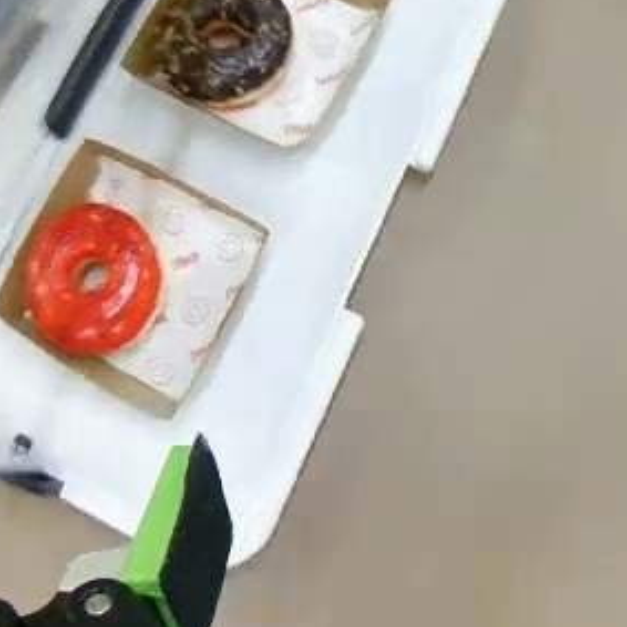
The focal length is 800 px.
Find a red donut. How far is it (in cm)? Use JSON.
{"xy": [94, 269], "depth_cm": 48.4}
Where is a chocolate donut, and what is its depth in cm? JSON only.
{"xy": [227, 32], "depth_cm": 51.9}
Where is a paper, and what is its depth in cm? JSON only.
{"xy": [207, 251], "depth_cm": 49.9}
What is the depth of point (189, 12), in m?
0.51
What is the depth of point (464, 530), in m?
0.46
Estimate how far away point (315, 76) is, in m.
0.53
